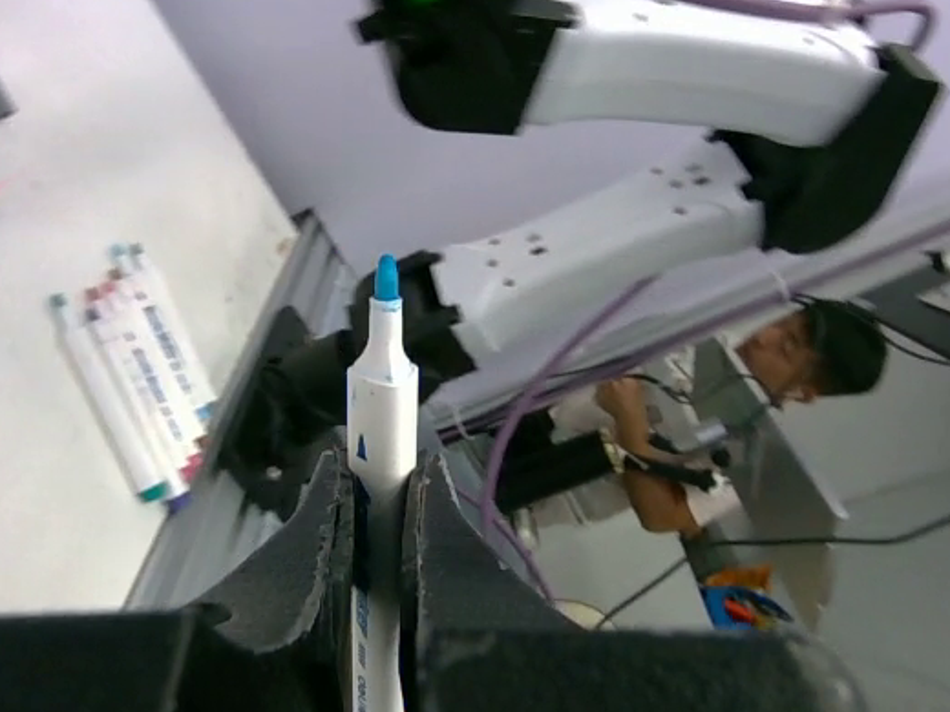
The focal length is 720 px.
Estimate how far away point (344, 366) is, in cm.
47.5
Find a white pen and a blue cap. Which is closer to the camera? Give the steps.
White pen: at (147, 479), depth: about 35.4 cm
Blue cap: at (386, 287), depth: about 11.8 cm
Compare the depths: 11.8 < 35.4
Closer to the camera: blue cap
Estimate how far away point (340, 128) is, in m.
0.716
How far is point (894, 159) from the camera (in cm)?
37.3
